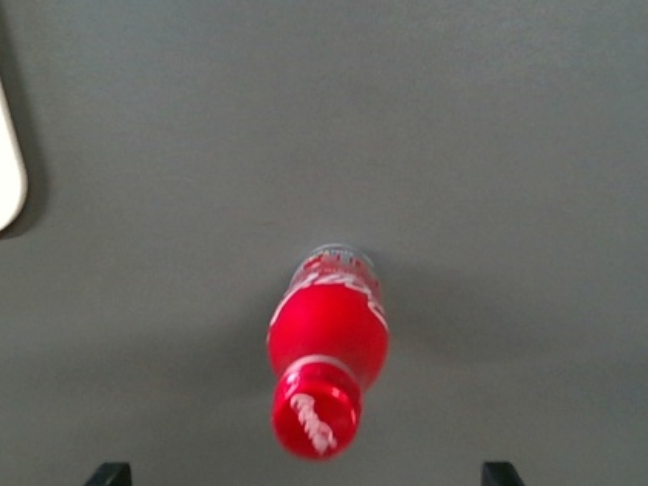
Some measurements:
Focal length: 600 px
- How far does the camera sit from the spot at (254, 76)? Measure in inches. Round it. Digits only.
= 13
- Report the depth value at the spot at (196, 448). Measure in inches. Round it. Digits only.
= 14
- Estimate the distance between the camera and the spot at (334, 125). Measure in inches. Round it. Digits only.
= 13
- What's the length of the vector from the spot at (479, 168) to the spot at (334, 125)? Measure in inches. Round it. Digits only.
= 3
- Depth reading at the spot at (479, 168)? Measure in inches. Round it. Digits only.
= 13
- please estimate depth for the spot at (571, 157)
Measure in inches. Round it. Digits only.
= 13
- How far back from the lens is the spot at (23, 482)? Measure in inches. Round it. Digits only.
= 15
